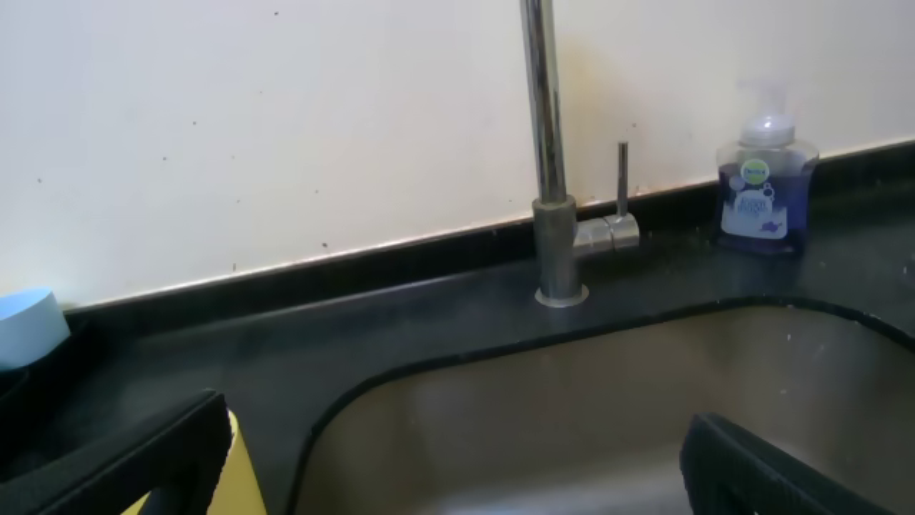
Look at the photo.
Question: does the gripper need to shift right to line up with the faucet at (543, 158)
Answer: yes

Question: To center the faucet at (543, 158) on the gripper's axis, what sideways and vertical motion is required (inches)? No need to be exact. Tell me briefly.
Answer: Move 3in right and 1in down.

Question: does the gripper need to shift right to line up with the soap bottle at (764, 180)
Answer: yes

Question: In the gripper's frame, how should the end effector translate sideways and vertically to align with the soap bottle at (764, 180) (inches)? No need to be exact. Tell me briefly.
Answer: You'd move 11in right and 2in down.

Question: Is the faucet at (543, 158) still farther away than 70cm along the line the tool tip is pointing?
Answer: no

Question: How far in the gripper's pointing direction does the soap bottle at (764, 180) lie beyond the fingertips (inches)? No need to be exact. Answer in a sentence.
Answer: The gripper's remaining advance to be level with the soap bottle at (764, 180) is 13in.

